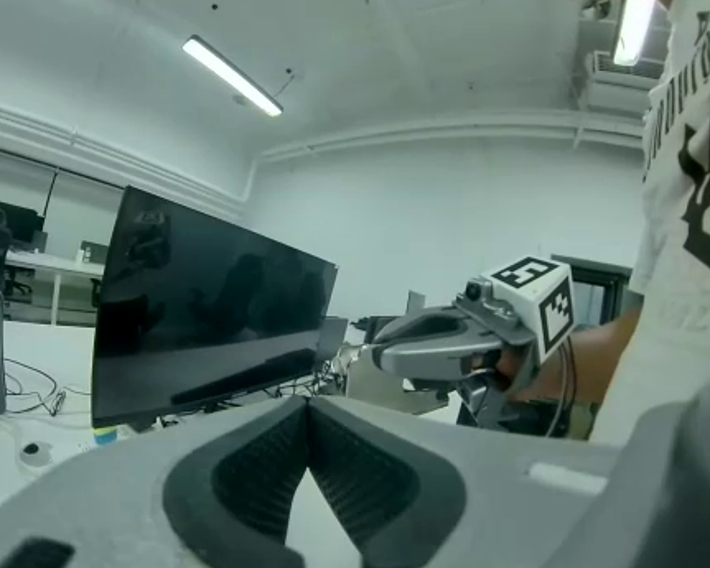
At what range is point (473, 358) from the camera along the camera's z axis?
199 mm

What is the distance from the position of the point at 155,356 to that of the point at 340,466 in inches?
14.97

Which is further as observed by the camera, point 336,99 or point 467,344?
point 336,99

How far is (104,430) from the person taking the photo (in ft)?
0.84

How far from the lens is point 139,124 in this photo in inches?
75.59

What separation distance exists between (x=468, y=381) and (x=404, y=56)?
2858 millimetres

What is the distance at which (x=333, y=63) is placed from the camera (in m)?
2.12

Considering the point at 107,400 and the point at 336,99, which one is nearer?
the point at 107,400

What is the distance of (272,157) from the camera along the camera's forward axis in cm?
334.1

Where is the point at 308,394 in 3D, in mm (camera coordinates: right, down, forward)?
(-153, 393, 829)

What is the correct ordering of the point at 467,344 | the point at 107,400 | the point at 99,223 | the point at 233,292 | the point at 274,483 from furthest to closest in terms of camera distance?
the point at 99,223 → the point at 233,292 → the point at 107,400 → the point at 467,344 → the point at 274,483

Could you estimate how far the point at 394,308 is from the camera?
8.524 ft

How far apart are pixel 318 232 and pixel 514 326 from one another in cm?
299.4

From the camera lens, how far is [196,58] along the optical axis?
1410 millimetres

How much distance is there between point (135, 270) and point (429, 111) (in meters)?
3.40

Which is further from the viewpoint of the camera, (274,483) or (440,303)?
(440,303)

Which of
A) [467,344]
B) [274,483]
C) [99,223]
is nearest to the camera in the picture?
[274,483]

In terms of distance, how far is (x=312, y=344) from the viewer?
0.76 metres

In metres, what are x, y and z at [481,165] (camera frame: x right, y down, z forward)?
(1.339, -1.191, 2.361)

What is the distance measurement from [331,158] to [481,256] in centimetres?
218.9

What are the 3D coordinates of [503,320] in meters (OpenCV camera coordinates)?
(0.133, 0.032, 0.213)

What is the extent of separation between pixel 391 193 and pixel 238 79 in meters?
1.98

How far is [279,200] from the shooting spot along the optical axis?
3.39 m
